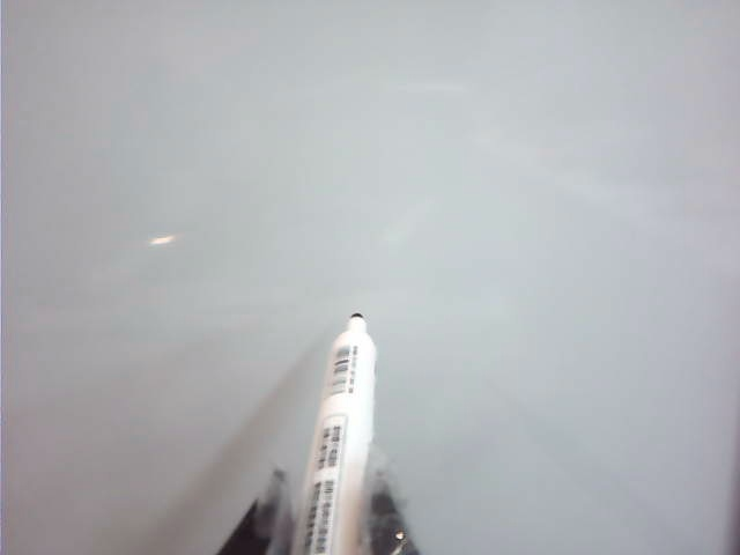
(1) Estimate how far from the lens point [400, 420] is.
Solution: 254 mm
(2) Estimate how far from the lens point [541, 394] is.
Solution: 242 mm
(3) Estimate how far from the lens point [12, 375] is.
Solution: 278 mm
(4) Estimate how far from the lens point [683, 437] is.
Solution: 232 mm
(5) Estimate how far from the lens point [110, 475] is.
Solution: 273 mm
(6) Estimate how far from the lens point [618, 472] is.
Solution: 239 mm
